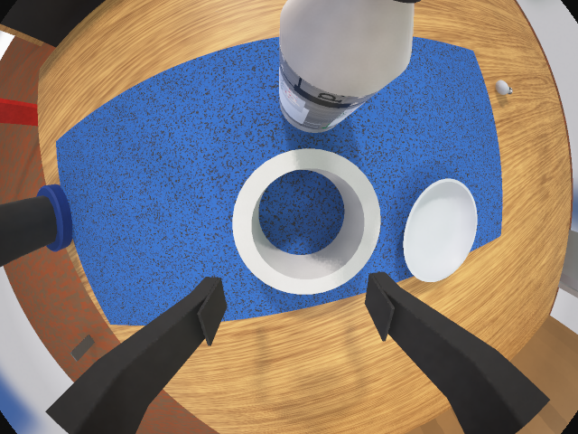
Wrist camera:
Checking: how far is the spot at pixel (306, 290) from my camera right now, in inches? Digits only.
5.9
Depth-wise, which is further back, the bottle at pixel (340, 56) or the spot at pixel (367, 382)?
spot at pixel (367, 382)
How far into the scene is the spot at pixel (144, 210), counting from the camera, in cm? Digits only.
18.0
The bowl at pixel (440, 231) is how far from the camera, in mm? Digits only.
193
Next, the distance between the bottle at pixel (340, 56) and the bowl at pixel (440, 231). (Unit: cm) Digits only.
21.0
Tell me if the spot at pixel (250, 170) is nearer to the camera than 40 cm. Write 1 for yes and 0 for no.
1
